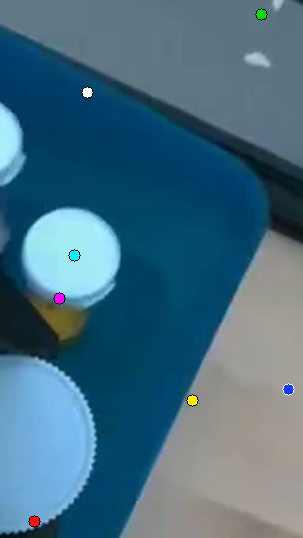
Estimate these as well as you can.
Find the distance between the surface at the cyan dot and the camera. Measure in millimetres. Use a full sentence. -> The camera is separated from the surface at the cyan dot by 171mm.
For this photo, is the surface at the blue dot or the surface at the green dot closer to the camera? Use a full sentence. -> Comparing the surface at the blue dot with the surface at the green dot, the nearer to the camera is the surface at the blue dot.
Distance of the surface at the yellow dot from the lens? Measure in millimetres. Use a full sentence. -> The distance between the lens and the surface at the yellow dot is 228mm.
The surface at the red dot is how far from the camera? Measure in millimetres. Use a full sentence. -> Measured from the camera, the surface at the red dot is 87mm away.
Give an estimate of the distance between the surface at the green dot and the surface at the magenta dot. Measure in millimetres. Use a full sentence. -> As the crow flies, the surface at the green dot to the surface at the magenta dot is 1394mm.
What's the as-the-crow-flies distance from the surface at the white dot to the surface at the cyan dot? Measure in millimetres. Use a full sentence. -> The real-world distance between the surface at the white dot and the surface at the cyan dot is approximately 50mm.
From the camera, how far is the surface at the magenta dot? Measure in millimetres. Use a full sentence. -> The distance between the lens and the surface at the magenta dot is 168mm.
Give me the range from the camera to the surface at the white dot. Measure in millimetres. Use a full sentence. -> The distance between the lens and the surface at the white dot is 191mm.
